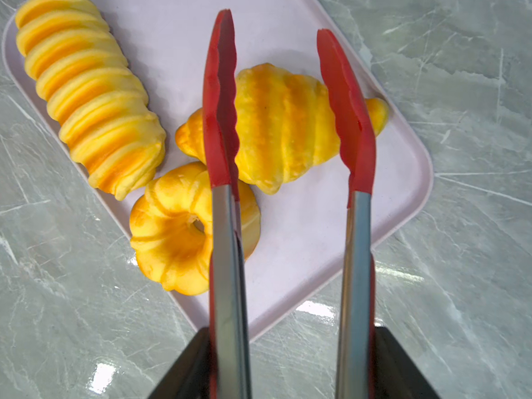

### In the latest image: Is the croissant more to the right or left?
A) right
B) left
B

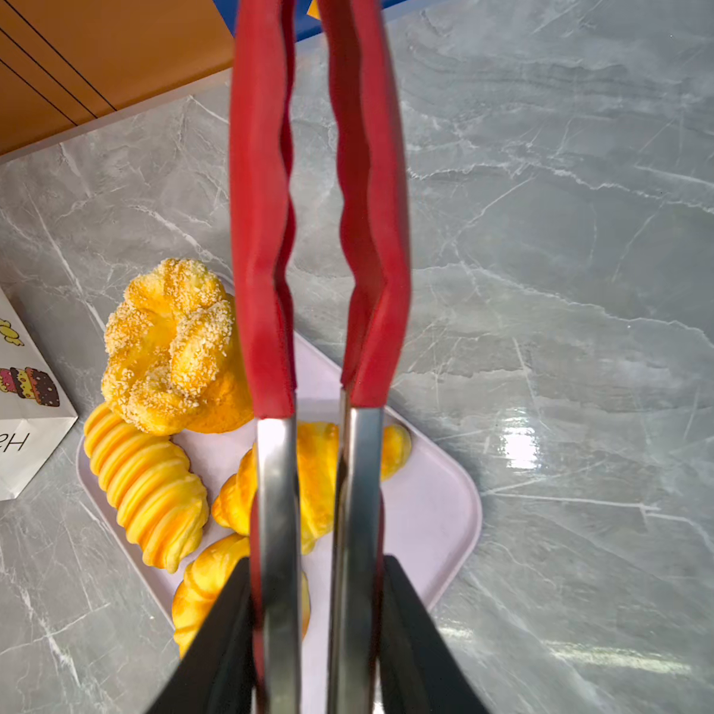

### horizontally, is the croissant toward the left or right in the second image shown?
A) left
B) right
A

